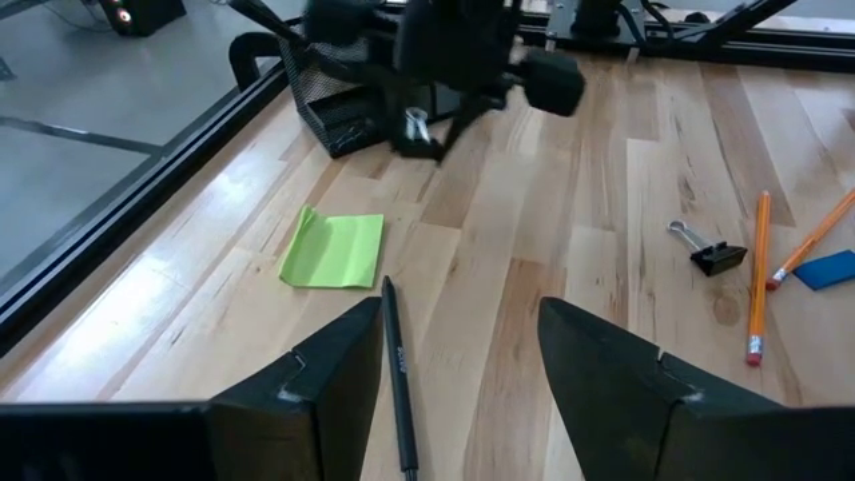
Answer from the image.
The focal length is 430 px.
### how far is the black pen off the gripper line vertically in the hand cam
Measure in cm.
13.8 cm down

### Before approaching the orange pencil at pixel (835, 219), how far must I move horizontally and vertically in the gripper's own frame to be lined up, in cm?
32.4 cm to the right, 4.7 cm down

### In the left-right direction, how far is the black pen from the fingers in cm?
2.3 cm to the left

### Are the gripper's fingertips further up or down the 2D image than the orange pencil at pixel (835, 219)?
down

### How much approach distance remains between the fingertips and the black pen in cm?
9.0 cm

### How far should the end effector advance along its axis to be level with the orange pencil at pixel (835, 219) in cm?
24.4 cm

